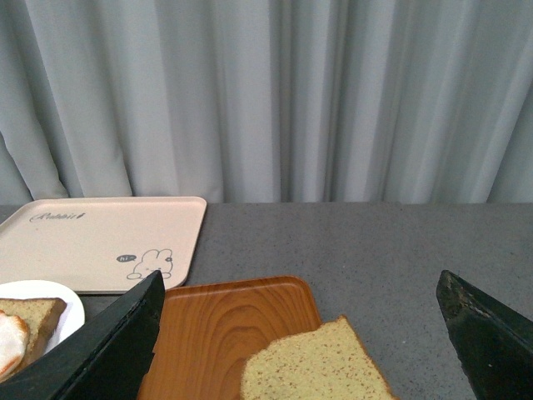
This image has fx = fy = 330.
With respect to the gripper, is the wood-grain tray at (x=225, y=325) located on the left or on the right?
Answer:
Left.
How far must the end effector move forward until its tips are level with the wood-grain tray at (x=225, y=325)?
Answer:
Approx. 220 mm.
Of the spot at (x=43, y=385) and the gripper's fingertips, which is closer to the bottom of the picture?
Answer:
The spot at (x=43, y=385).
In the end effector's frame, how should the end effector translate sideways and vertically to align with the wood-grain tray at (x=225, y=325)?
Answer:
63 mm left, 285 mm down.
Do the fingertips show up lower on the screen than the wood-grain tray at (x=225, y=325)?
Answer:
No.
